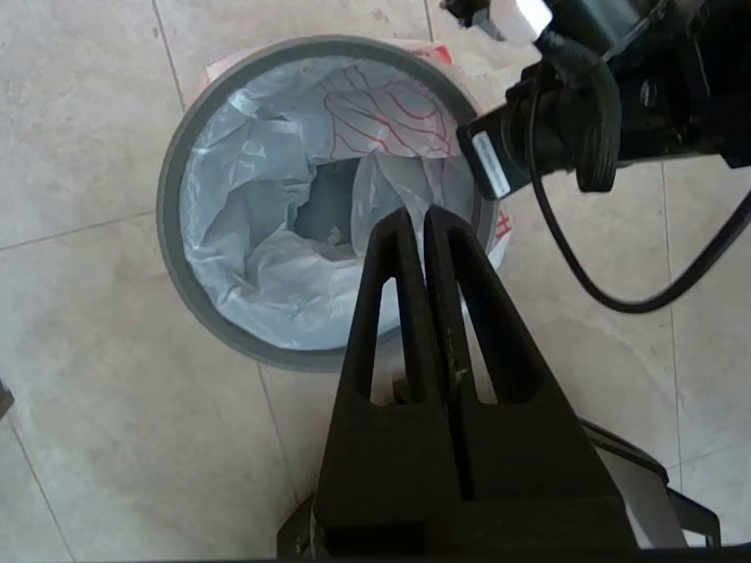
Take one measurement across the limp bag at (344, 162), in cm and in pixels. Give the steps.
Actual size ≈ 23.2 cm
Endpoints: (210, 298), (421, 85)
Size in the image = √((421 − 210)² + (298 − 85)²) = 300 px
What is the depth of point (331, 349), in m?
0.485
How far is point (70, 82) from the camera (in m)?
0.646
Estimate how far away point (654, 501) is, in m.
0.636
